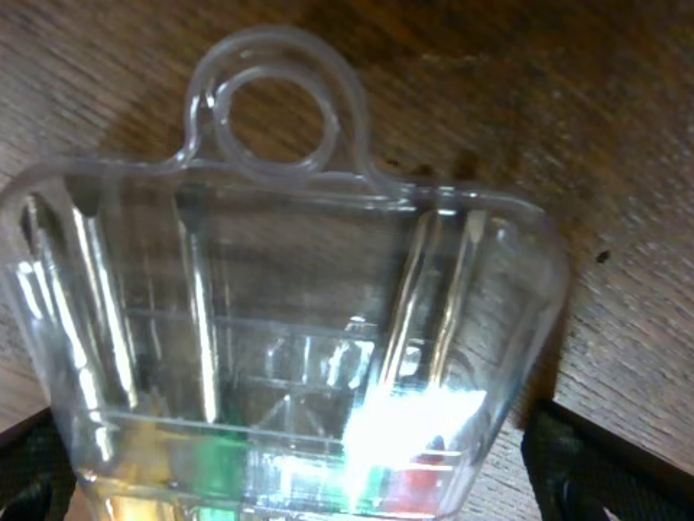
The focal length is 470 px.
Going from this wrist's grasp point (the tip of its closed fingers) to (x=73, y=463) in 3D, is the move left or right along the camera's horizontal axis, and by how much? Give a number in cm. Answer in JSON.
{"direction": "left", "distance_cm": 4.4}

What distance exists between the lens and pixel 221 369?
85 millimetres

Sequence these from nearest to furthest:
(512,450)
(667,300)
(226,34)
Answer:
(226,34), (667,300), (512,450)

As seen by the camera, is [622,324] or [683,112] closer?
[683,112]

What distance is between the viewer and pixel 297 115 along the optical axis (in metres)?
0.07

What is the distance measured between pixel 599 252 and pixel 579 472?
1.46 inches

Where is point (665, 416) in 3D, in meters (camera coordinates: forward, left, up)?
(0.098, -0.063, -0.031)

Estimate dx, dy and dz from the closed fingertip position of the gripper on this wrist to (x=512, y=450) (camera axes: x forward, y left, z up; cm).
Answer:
(1.1, -4.5, -0.7)

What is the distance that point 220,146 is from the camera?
0.218ft

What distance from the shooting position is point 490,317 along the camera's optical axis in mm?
82

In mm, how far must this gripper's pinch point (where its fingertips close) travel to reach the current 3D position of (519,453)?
49

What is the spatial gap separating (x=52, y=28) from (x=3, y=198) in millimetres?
30

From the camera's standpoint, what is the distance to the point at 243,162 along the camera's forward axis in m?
0.07

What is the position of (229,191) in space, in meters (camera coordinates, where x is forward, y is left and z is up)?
(0.070, 0.018, 0.010)

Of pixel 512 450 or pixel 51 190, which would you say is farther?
pixel 512 450

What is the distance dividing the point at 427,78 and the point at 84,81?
47 millimetres

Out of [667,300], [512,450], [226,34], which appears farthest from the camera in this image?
[512,450]

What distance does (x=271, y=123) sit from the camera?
0.07m

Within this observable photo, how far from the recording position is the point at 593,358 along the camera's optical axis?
3.52 inches

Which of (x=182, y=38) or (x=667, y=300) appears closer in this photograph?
(x=182, y=38)

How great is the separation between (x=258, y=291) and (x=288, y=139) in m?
0.03

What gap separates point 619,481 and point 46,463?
0.306 ft

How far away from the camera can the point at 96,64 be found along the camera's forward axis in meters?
0.06

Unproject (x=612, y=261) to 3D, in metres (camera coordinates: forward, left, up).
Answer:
(0.078, -0.042, 0.000)

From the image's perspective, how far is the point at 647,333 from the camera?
8.6 centimetres
